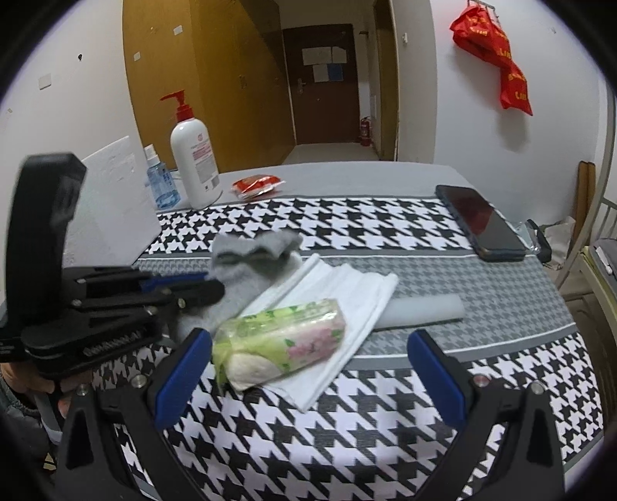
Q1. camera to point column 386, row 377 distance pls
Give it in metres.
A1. 0.135 metres

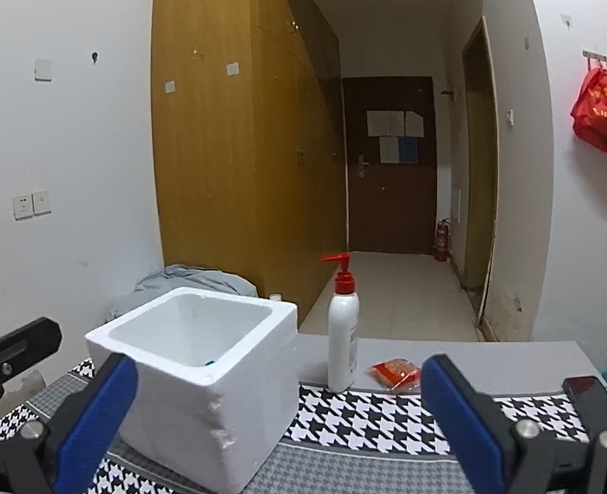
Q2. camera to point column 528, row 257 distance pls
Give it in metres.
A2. 1.345 metres

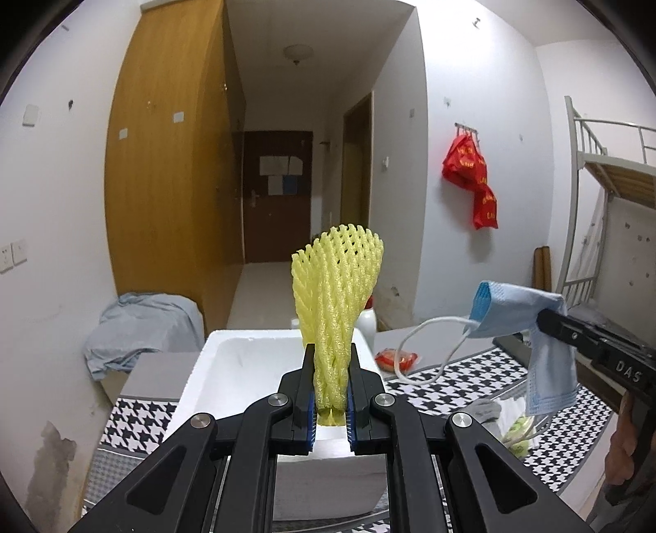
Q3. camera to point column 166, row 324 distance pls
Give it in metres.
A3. 1.008 metres

